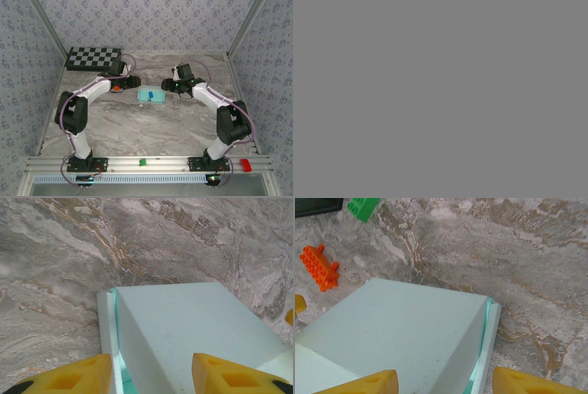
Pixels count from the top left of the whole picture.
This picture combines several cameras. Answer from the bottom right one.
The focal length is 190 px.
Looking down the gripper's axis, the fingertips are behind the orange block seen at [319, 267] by 10 inches.
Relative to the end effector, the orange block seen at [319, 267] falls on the left.
